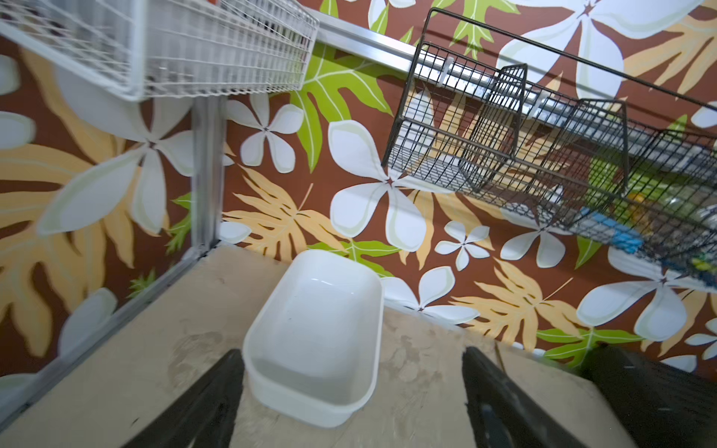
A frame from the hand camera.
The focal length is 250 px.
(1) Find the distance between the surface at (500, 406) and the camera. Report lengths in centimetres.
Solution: It's 7.1 cm away.
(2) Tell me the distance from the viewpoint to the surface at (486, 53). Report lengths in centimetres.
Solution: 33.7 cm from the camera.
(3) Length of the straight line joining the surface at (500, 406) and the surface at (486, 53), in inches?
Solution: I'd say 15.6 in.
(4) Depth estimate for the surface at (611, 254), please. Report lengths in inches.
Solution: I'd estimate 16.9 in.
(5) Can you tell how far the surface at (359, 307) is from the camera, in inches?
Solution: Approximately 18.2 in.
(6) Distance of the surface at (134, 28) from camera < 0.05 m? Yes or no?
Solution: no
